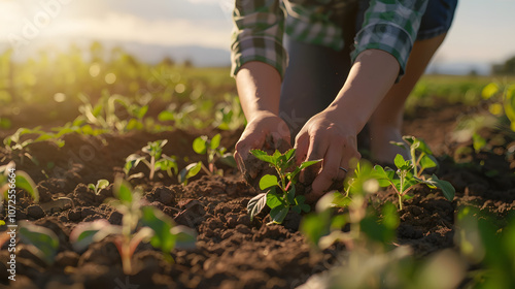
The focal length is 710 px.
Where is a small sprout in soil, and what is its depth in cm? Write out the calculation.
Pixel: (133, 228)
Endpoints: (75, 227), (194, 231)
Apparent span = √((194 − 75)² + (231 − 227)²) = 119 px
Actual span ≈ 15.6 cm
Distance = focal length × actual span / apparent span = 710 × 15.6 / 119 = 93.1 cm
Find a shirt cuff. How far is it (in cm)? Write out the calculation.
Pixel: (384, 42)
Endpoints: (356, 35), (410, 49)
Apparent span = √((410 − 356)² + (49 − 35)²) = 56 px
Actual span ≈ 10.7 cm
Distance = focal length × actual span / apparent span = 710 × 10.7 / 56 = 135.7 cm
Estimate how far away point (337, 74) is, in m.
1.79
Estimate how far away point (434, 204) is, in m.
1.31
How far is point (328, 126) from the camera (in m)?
1.17
